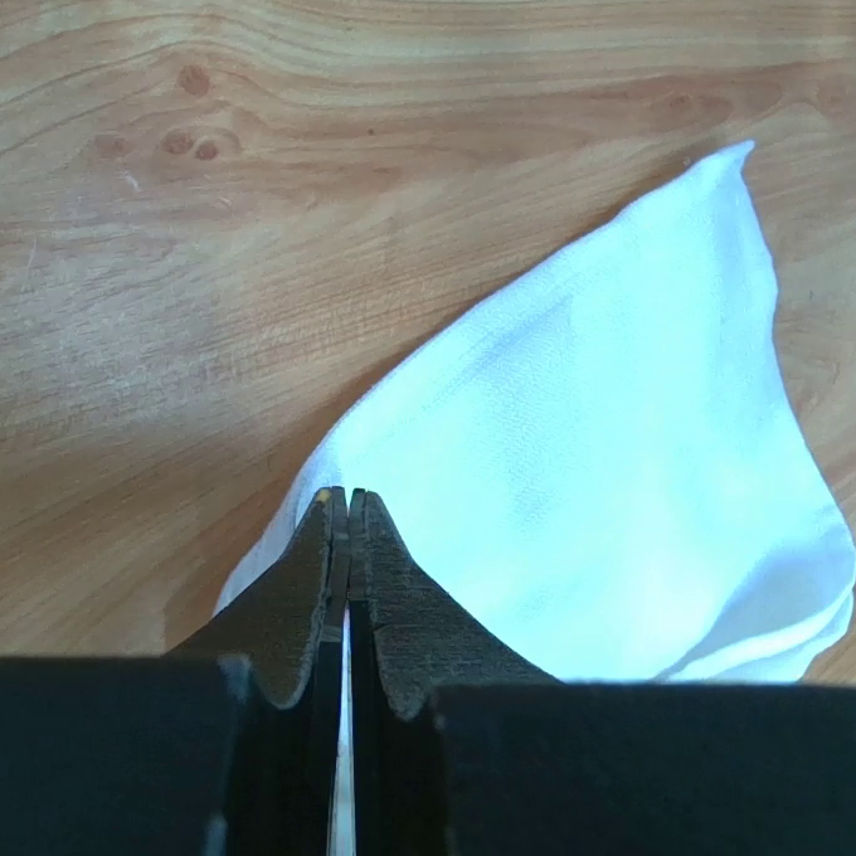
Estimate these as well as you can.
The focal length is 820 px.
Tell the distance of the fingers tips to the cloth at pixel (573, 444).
It measures 84 millimetres.
